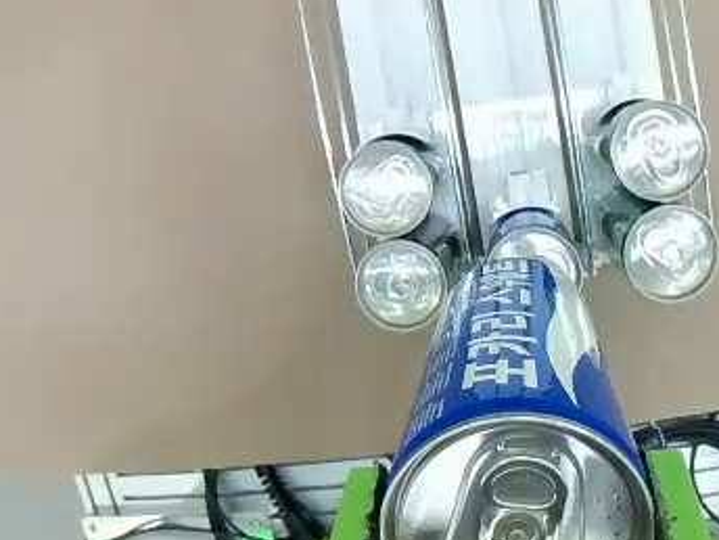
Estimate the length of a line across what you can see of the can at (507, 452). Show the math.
Physical size ≈ 4.1 cm
Edge pixels: (398, 452), (636, 452)
Size in the image = 636 - 398 = 238 px
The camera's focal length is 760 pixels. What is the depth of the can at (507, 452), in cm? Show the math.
Depth = focal length · physical size / size in the image = 760 · 4.1 / 238 = 13.1 cm
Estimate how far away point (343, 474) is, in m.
0.748
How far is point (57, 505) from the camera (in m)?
1.660
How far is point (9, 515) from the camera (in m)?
1.691
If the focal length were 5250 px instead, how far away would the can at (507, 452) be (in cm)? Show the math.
Depth = focal length · physical size / size in the image = 5250 · 4.1 / 238 = 90.4 cm
